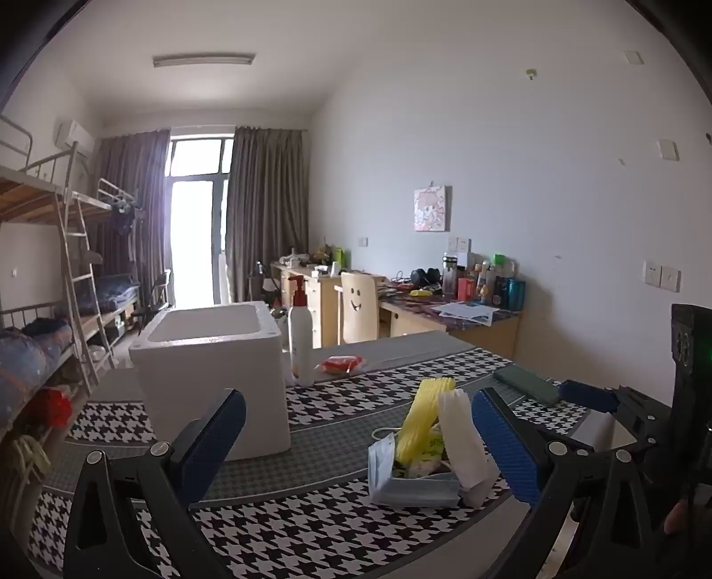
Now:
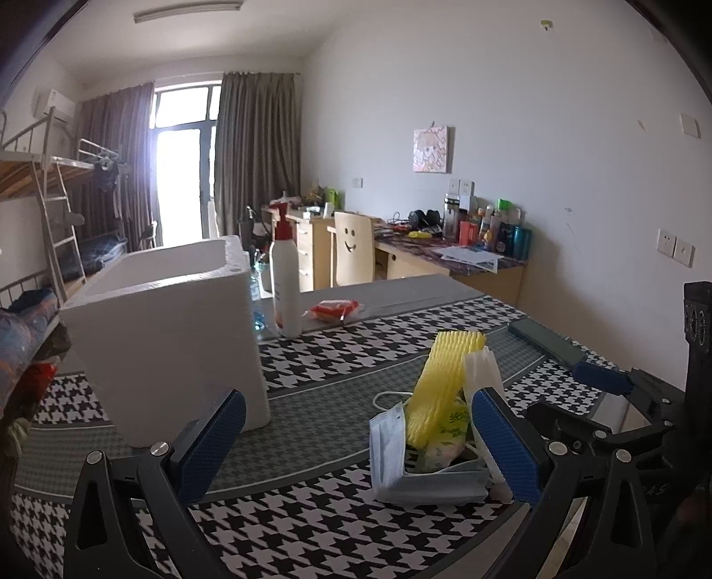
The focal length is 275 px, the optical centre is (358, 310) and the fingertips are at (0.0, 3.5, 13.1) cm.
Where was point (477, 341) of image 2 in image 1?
[448, 383]
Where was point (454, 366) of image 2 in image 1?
[433, 404]
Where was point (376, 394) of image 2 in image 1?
[375, 429]
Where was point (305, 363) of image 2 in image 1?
[317, 406]
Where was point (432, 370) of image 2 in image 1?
[416, 407]
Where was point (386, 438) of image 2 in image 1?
[380, 458]
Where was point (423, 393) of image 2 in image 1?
[409, 424]
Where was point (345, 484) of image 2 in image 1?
[348, 492]
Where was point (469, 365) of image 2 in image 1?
[440, 402]
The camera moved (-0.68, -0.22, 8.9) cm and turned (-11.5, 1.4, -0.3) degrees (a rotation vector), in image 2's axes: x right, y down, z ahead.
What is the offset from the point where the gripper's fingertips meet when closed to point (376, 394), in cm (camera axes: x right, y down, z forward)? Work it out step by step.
Match in image 1: (375, 429)
Lens distortion: too large to triangulate
Depth by eye: about 30.9 cm
Right of the camera: about 2.2 cm
Down from the camera: about 9.7 cm
Offset = (right, down, depth) - fingertips = (2.2, 9.7, 30.9) - (0.0, 3.5, 13.1) = (2.2, 6.2, 17.8) cm
Between the fingers? no
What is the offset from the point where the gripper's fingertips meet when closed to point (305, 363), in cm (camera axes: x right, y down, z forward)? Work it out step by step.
Match in image 1: (317, 406)
Lens distortion: too large to triangulate
Depth by eye: about 35.5 cm
Right of the camera: about -7.0 cm
Down from the camera: about 7.0 cm
Offset = (right, down, depth) - fingertips = (-7.0, 7.0, 35.5) - (0.0, 3.5, 13.1) = (-7.0, 3.5, 22.4) cm
Between the fingers? no
